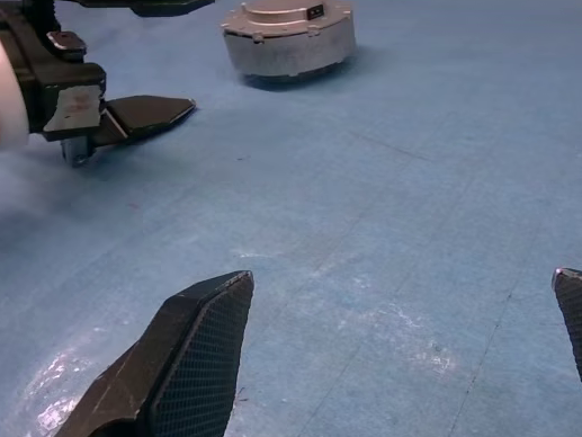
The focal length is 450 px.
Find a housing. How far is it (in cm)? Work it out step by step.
Pixel: (288, 38)
Edge pixels: (226, 43), (353, 30)
Span in the image = √((353 − 226)² + (43 − 30)²) = 128 px
Physical span ≈ 9.1 cm
Depth = focal length × physical span / span in the image = 450 × 9.1 / 128 = 32.0 cm
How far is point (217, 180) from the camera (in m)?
0.243
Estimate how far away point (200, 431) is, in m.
0.072
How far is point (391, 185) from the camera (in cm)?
23.2
